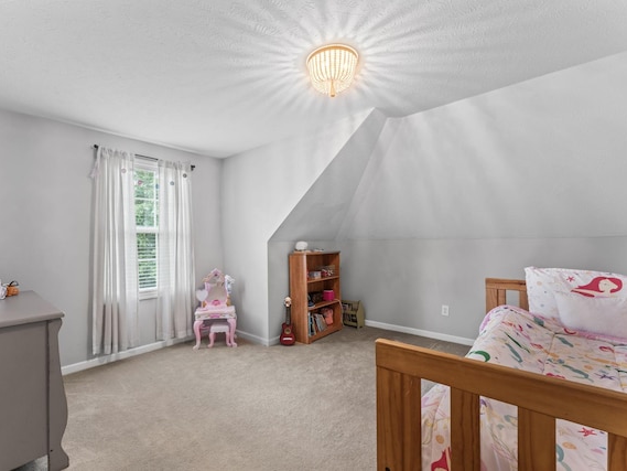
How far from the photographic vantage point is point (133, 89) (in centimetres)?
205

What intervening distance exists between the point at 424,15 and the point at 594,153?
5.98 ft

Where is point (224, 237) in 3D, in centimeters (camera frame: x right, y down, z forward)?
(-116, 3, 389)

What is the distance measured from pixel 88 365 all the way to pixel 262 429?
1933 millimetres

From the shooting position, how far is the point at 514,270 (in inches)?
129

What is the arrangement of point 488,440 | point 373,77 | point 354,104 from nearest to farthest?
point 488,440 < point 373,77 < point 354,104

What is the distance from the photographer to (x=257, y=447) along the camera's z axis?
5.76 feet

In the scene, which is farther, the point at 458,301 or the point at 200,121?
the point at 458,301

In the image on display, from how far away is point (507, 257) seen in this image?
3.30 metres

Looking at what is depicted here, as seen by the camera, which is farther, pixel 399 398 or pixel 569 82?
pixel 569 82

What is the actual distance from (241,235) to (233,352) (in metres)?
1.32

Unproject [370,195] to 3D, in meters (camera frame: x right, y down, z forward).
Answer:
(0.66, -0.47, 3.65)

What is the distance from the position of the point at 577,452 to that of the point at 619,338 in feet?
5.38

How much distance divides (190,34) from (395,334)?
3635 millimetres

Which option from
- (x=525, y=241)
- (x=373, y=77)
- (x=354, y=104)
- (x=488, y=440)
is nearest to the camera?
(x=488, y=440)

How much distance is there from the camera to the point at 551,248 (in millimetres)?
3089

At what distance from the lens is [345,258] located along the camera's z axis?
4469 mm

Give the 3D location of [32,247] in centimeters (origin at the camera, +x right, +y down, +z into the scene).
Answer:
(-235, 10, 243)

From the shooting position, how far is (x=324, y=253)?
3.78 meters

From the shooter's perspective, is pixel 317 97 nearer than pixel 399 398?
No

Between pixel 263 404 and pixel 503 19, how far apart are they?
105 inches

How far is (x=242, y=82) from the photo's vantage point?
6.56 ft

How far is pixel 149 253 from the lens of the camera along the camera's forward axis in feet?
10.5
